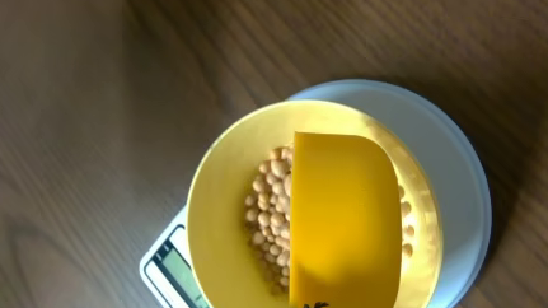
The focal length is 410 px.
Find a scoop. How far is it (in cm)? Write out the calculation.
Position in the image: (345, 203)
Opposite edges: (292, 233), (401, 236)
Apparent span = √((401 - 292)² + (236 - 233)²) = 109 px
Real span ≈ 3.2 cm
Depth = focal length × real span / apparent span = 410 × 3.2 / 109 = 12.0 cm
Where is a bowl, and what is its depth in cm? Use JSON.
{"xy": [226, 267], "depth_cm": 21.6}
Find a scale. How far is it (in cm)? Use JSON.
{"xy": [430, 134], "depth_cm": 20.1}
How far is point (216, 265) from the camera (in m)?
0.21
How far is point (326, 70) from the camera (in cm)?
25.5
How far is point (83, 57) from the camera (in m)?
0.32
